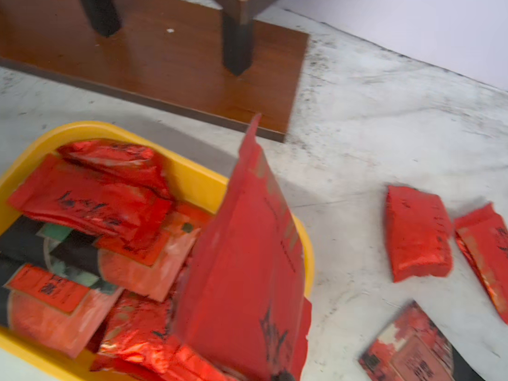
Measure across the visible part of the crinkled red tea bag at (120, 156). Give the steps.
Real size ≈ 2.7 cm
Edges: (114, 174), (126, 143)
Size in the image = sqrt((126 - 114)^2 + (174 - 143)^2) = 33 px
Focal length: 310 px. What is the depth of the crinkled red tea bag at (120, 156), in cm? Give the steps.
Distance = focal length * real size / size in the image = 310 * 2.7 / 33 = 25.4 cm
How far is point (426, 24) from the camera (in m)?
0.382
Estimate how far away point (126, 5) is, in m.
0.382
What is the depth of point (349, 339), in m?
0.284
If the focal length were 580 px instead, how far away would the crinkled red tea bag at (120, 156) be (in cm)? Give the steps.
Distance = focal length * real size / size in the image = 580 * 2.7 / 33 = 47.5 cm
